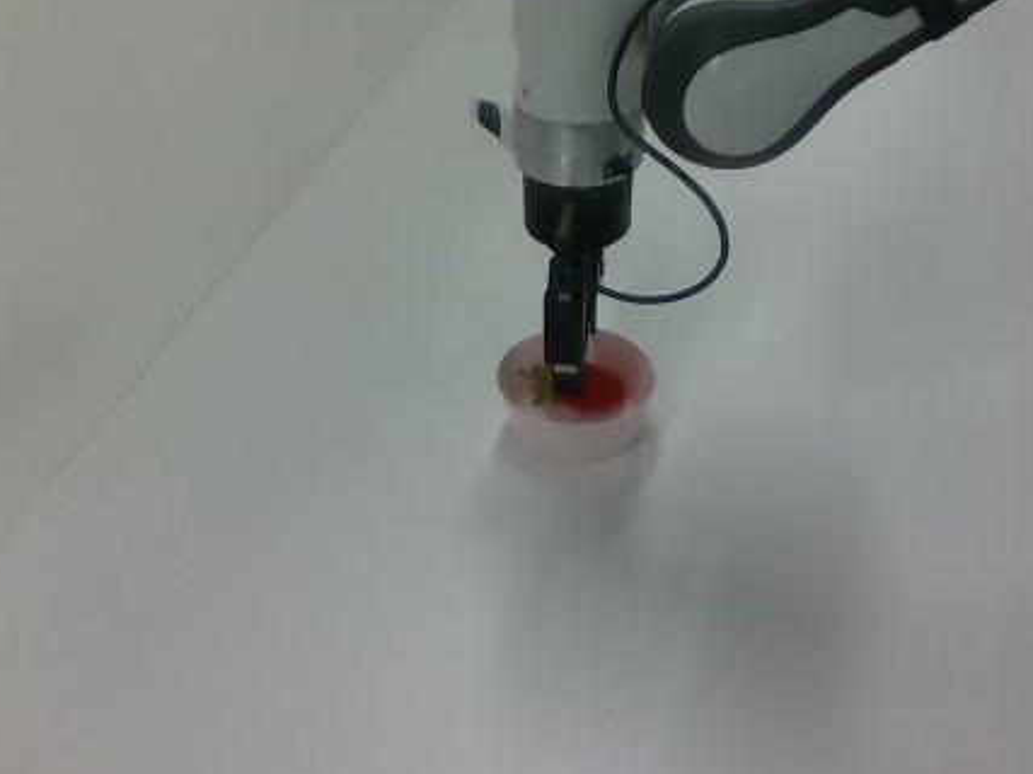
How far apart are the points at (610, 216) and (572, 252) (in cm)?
3.6
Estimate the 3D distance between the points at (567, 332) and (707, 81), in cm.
23.5
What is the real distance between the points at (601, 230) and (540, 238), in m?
0.04
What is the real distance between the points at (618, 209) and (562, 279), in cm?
6.1
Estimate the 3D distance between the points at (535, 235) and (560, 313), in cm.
5.7
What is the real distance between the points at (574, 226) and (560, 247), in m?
0.02
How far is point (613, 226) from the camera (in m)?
0.98
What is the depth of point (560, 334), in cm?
99.2
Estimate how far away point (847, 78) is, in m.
0.82
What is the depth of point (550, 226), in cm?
98.3
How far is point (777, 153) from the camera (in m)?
0.85
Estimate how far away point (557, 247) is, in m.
0.99
